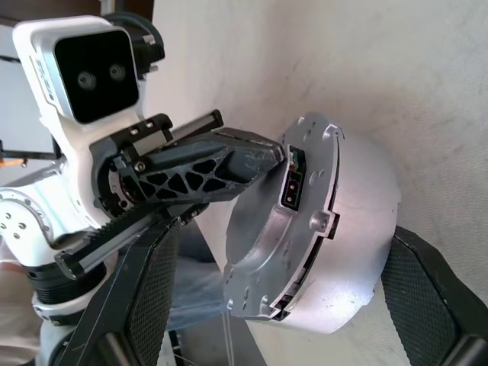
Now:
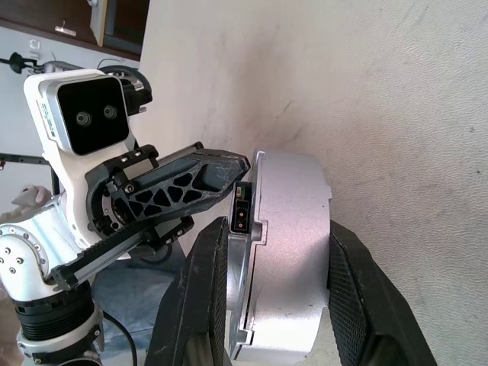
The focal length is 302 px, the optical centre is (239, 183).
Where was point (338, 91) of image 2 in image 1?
[384, 42]
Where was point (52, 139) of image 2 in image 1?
[51, 103]
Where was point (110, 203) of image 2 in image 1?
[118, 180]
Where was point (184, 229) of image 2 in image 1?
[199, 209]
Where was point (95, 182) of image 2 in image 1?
[101, 156]
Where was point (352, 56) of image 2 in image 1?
out of view
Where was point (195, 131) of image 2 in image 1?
[211, 105]
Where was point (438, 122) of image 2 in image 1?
out of view
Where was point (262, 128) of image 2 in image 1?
[287, 95]
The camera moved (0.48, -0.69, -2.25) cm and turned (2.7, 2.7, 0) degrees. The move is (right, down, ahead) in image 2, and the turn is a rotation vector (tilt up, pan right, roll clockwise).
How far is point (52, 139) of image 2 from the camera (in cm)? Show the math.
Match in image 1: (51, 103)
Lens distortion: small
With the camera's turn undone = (51, 103) rotated by (-2.7, -2.7, 0) degrees = (33, 116)
Shift in y = 116 − 139 = -23 px
Pixels from centre = 116 − 183 = -67 px
Depth = (focal length × move down − pixels from centre × move ahead) / shift = (302 × (-0.69) − (-67) × (-2.25)) / (-23) = (-208.38 − 150.75) / (-23) = -359.13 / (-23) = 15.6 cm
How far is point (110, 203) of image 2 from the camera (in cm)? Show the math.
Match in image 1: (118, 180)
Lens distortion: small
With the camera's turn undone = (118, 180) rotated by (-2.7, -2.7, 0) degrees = (101, 194)
Shift in x = 101 − 110 = -9 px, too small to triangulate
Estimated depth ≈ 16.7 cm
